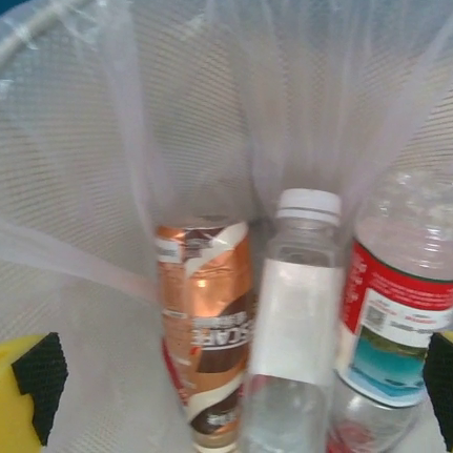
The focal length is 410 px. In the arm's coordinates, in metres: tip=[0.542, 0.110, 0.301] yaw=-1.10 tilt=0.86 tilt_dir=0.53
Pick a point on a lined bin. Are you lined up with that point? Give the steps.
Lined bin: pixel (35, 158)
Going straight down, the gripper lands at: (263, 370)
Offset right in the picture ≈ -0.078 m
Offset up in the picture ≈ 0.071 m
Picture right, in the arm's axes = (cos(yaw), sin(yaw)) = (cos(-1.10), sin(-1.10)) = (0.454, -0.891)
Picture up, in the arm's axes = (-sin(yaw), cos(yaw)) = (0.891, 0.454)
Move = offset right × picture right + offset up × picture up = -0.078 × (0.454, -0.891) + 0.071 × (0.891, 0.454) = (0.028, 0.102) m
Target = tip + move = (0.542, 0.110) + (0.028, 0.102) = (0.570, 0.212) m
Length of the move = √(0.028² + 0.102²) = 0.106 m
Lined up (within 0.02 m)? 0.106 ≥ 0.02, so no
